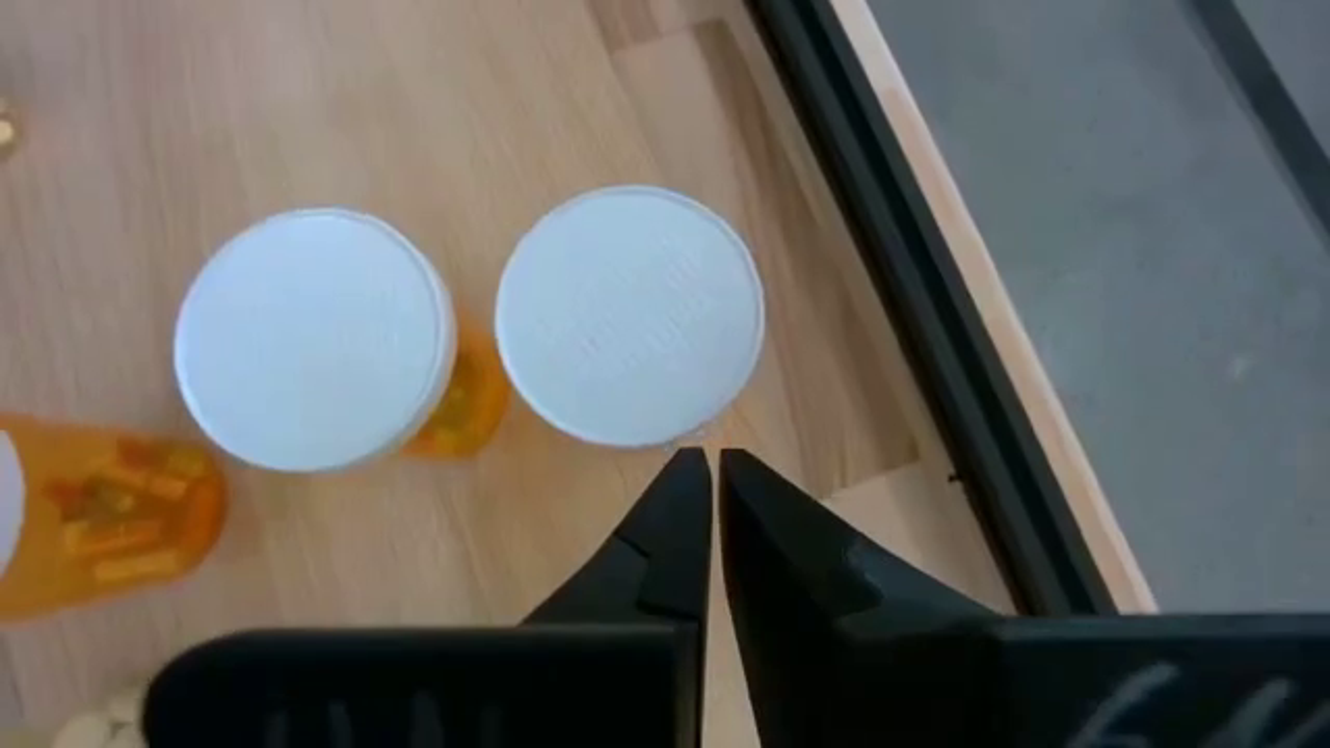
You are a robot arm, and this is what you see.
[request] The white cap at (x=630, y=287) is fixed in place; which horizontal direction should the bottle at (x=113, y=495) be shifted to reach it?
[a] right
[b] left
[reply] a
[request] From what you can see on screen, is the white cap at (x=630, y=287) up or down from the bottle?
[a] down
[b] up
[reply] b
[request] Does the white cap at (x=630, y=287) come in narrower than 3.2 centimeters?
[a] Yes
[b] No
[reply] b
